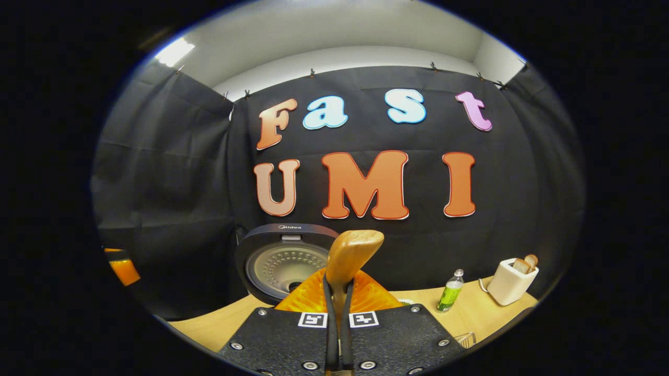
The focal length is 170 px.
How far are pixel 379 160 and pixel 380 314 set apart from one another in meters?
0.622

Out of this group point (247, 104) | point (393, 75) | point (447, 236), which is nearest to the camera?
point (447, 236)

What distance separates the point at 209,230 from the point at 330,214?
76.1 cm

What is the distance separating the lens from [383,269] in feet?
1.931

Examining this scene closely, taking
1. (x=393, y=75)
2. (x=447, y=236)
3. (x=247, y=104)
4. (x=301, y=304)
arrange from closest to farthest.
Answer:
1. (x=301, y=304)
2. (x=447, y=236)
3. (x=393, y=75)
4. (x=247, y=104)

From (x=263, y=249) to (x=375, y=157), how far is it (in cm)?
55.1

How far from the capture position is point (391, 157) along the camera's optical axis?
61.7 cm

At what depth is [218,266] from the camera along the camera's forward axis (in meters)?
0.733

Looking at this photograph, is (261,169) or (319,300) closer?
(319,300)

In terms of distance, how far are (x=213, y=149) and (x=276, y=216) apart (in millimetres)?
639

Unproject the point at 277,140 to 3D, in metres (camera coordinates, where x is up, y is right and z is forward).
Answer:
(0.273, -0.284, 0.739)

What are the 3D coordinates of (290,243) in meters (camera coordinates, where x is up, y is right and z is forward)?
(-0.086, -0.067, 0.226)

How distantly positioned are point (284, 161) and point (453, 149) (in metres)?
0.741

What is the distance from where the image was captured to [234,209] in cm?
78.7

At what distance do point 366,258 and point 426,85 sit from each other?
944 millimetres

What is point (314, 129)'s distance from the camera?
72.1 centimetres

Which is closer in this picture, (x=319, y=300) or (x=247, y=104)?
(x=319, y=300)

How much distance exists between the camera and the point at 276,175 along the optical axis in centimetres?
73.4

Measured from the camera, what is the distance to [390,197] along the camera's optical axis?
1.989 feet

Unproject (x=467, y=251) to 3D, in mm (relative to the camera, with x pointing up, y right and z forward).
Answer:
(-282, 538, 491)

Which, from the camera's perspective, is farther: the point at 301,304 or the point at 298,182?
the point at 298,182

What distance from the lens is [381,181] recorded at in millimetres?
620

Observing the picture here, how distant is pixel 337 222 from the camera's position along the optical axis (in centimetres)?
65.7
